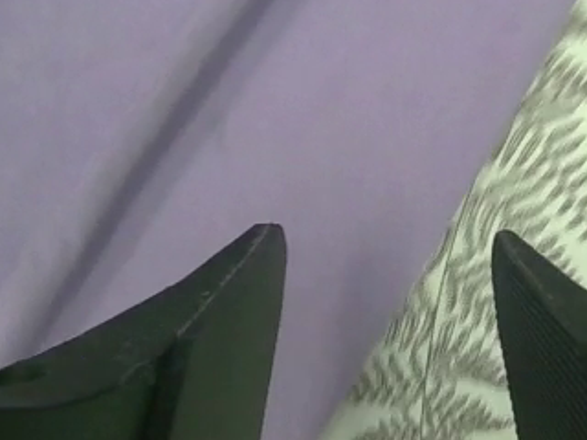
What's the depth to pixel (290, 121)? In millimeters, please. 202 mm
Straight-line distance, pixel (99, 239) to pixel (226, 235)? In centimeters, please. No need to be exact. 4 cm
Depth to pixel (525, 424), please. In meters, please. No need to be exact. 0.11 m
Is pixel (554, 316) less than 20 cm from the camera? yes
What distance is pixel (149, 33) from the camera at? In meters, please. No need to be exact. 0.20 m
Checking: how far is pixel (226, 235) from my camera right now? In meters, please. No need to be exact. 0.21 m
